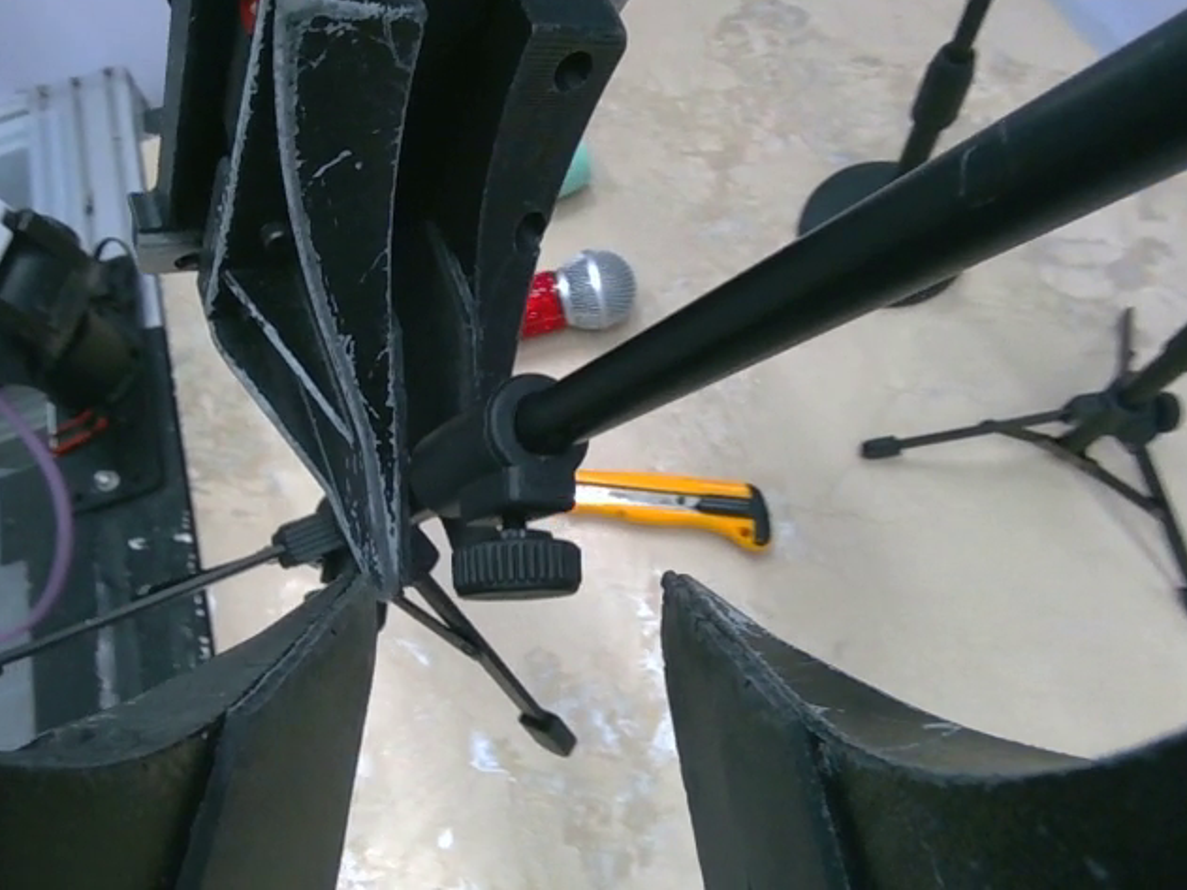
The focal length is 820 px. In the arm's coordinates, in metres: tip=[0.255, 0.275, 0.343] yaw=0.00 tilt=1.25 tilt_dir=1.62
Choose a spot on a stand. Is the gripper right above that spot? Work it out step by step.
Stand: at (947, 85)
Spot straight below the gripper: (516, 593)
Error right in the image ≈ 0.197 m
Error up in the image ≈ 0.309 m
Image right, in the arm's axes = (cos(yaw), sin(yaw)) = (cos(0.00), sin(0.00)) = (1.000, 0.000)
Image up, in the arm's axes = (-sin(yaw), cos(yaw)) = (0.000, 1.000)
Move = error right × image right + error up × image up = 0.197 × (1.000, 0.000) + 0.309 × (0.000, 1.000) = (0.197, 0.309) m
Target = tip + move = (0.255, 0.275) + (0.197, 0.309) = (0.452, 0.584) m
Length of the move = √(0.197² + 0.309²) = 0.366 m
Lined up (within 0.02 m)? 0.366 ≥ 0.02, so no
